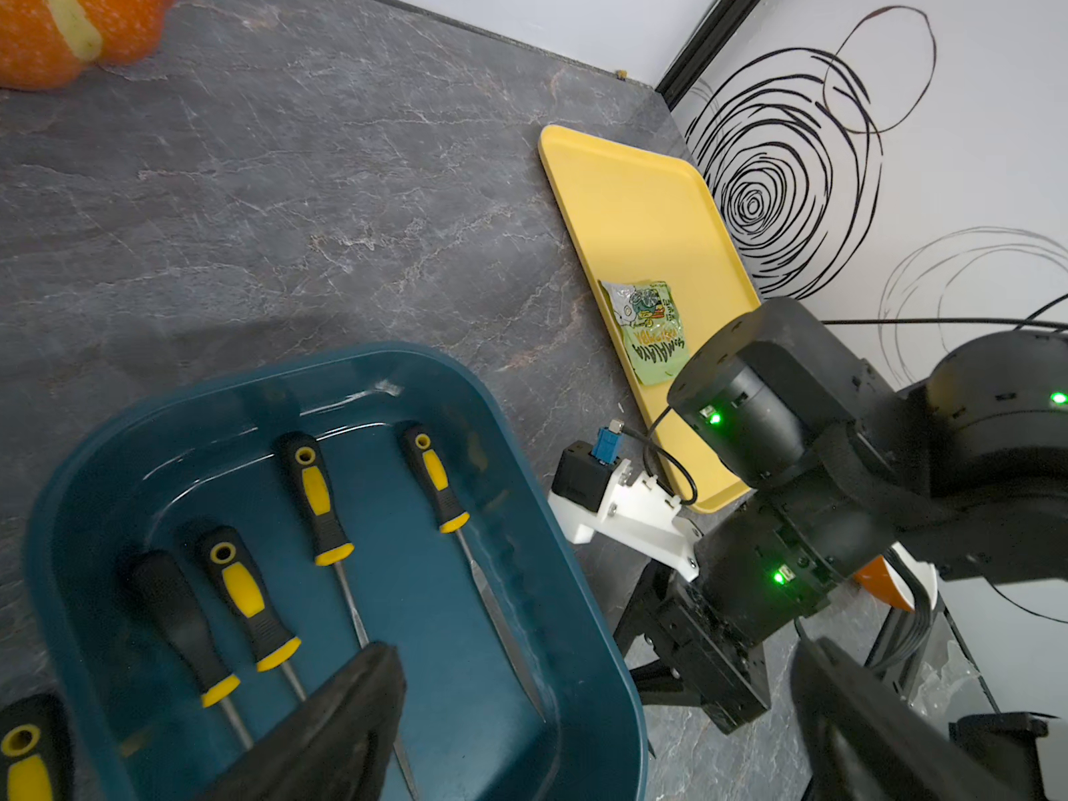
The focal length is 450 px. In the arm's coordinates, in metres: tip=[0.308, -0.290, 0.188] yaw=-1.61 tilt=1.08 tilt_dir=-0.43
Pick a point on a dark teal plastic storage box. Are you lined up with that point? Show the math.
Dark teal plastic storage box: pixel (175, 471)
Going straight down, the gripper lands at: (387, 659)
Error right in the picture ≈ -0.103 m
Error up in the picture ≈ 0.067 m
Picture right, in the arm's axes = (cos(yaw), sin(yaw)) = (cos(-1.61), sin(-1.61)) = (-0.039, -0.999)
Picture up, in the arm's axes = (-sin(yaw), cos(yaw)) = (0.999, -0.039)
Move = error right × picture right + error up × picture up = -0.103 × (-0.039, -0.999) + 0.067 × (0.999, -0.039) = (0.071, 0.100) m
Goal = tip + move = (0.308, -0.290) + (0.071, 0.100) = (0.379, -0.190) m
Length of the move = √(0.071² + 0.100²) = 0.123 m
Lined up (within 0.02 m)? 0.123 ≥ 0.02, so no
